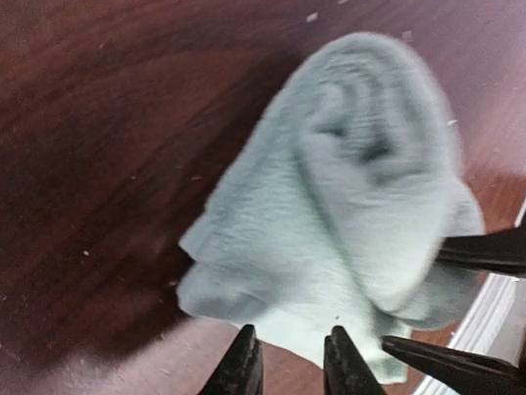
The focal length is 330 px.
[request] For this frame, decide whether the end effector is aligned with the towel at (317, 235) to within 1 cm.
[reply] no
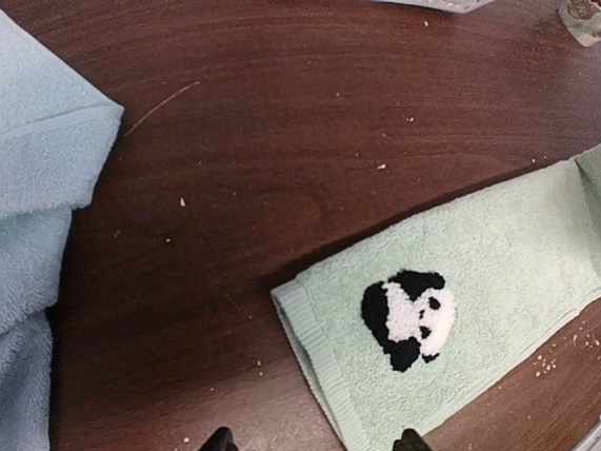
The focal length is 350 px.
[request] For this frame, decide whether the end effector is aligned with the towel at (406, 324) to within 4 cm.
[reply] no
